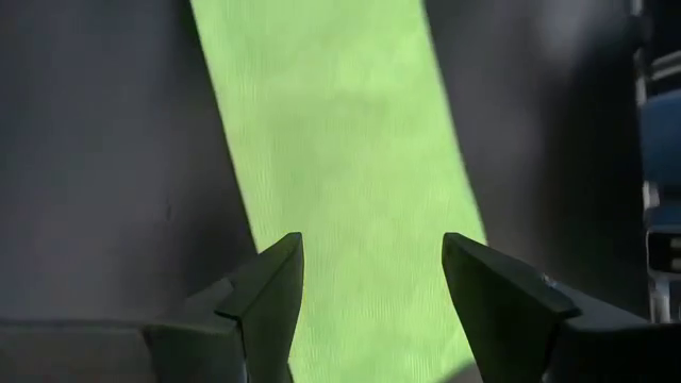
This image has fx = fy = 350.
(1) Quick one: fingertip distance to the cloth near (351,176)? Round it.
Solution: Estimated at 11 cm.
